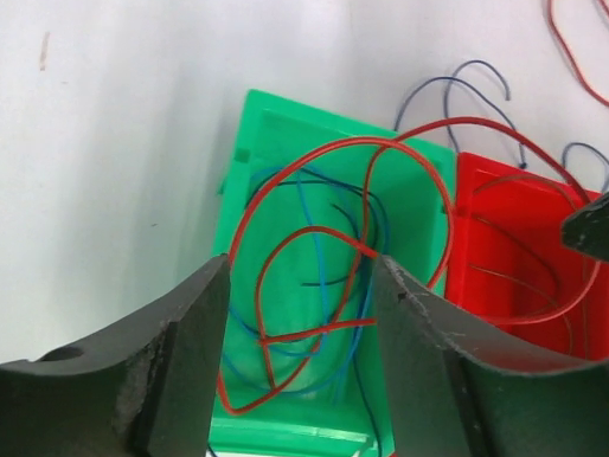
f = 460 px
Tell me the distance between the camera and pixel column 393, row 339.
Options: 11.5 centimetres | 6.4 centimetres
Answer:
11.5 centimetres
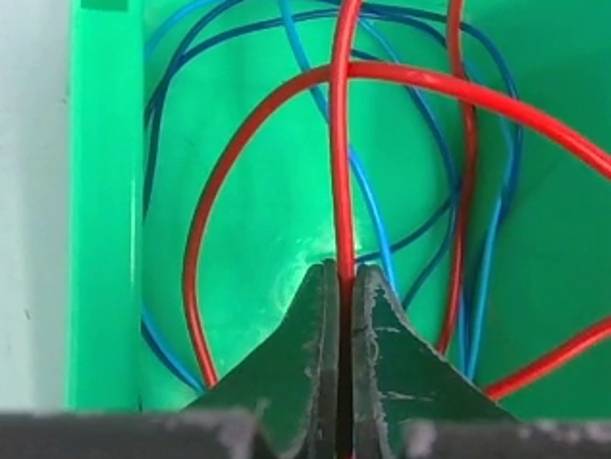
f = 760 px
Tell me the distance between the camera and pixel column 105, row 394.
Options: 11.2 centimetres | 7.1 centimetres
Answer:
11.2 centimetres
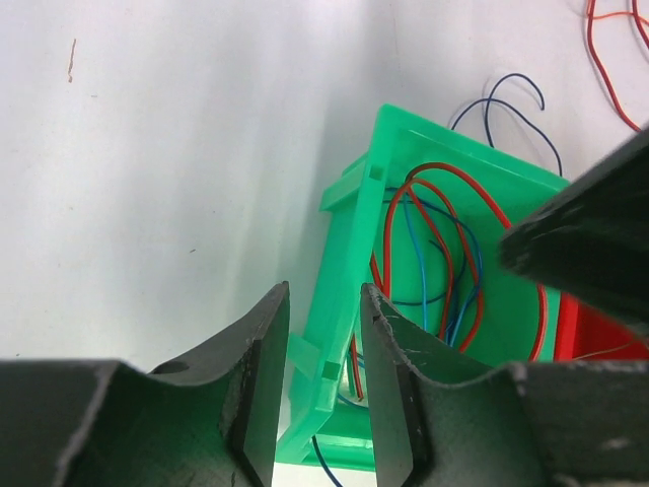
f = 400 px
Tell me the distance between the camera and pixel column 187, row 317.
Options: 60.6 centimetres | 22.3 centimetres | 99.9 centimetres | 36.8 centimetres
Answer:
22.3 centimetres
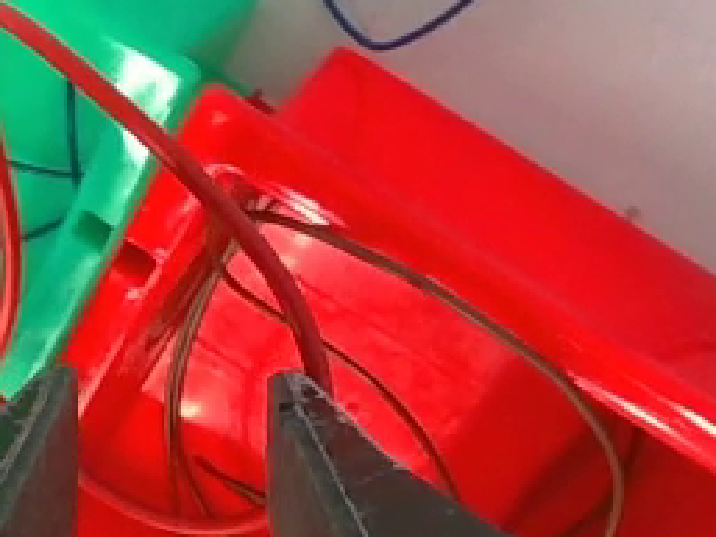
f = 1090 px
Tell me the distance between the camera and pixel column 422, row 40.
Options: 24.0 centimetres | 36.3 centimetres
Answer:
24.0 centimetres
